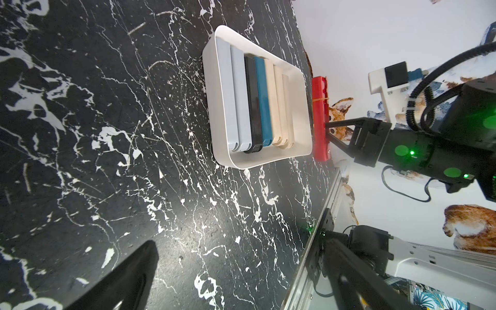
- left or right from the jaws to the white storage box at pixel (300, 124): right
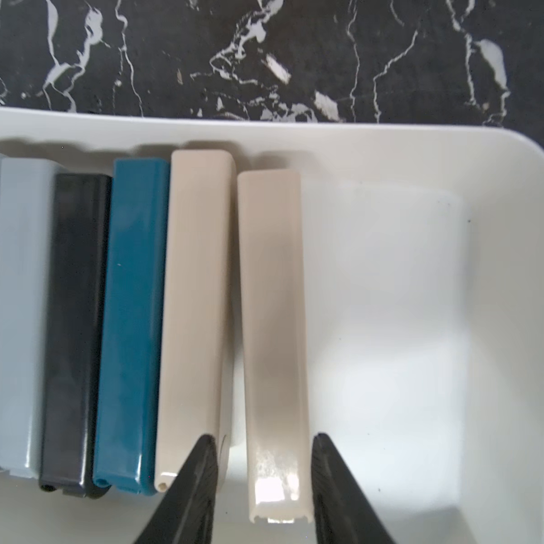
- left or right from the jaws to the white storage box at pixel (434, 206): right
